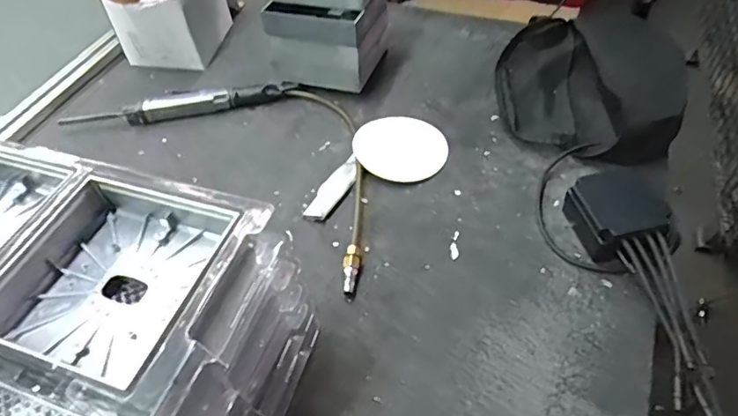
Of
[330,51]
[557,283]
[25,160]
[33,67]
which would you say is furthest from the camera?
[33,67]

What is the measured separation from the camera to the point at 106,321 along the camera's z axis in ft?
1.166

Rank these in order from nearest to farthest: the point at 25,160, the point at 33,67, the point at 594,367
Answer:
the point at 25,160
the point at 594,367
the point at 33,67

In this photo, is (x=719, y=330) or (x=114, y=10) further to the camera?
(x=719, y=330)

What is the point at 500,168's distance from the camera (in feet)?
2.115

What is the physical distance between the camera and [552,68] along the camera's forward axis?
0.739 m

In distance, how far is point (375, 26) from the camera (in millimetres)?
749

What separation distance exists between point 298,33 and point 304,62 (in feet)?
0.142

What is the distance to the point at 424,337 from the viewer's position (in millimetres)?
503

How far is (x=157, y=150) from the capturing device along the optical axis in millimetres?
710

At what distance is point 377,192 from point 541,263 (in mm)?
203

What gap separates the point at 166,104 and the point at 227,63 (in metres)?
0.142

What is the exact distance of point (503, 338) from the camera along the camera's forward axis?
496 mm

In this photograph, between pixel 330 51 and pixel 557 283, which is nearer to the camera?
pixel 557 283

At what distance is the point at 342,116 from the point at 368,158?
105mm

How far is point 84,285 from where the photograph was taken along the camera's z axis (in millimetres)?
375

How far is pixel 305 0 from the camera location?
2.292 ft

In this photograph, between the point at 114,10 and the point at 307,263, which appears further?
the point at 114,10

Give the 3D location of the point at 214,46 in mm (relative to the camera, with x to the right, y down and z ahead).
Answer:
(-255, -267, 854)

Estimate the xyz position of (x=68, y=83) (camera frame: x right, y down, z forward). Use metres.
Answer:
(-0.472, -0.195, 0.811)

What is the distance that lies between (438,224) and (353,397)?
0.216 m

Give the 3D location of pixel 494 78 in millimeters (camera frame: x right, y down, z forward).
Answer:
(182, -187, 750)

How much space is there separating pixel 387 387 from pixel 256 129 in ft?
1.338
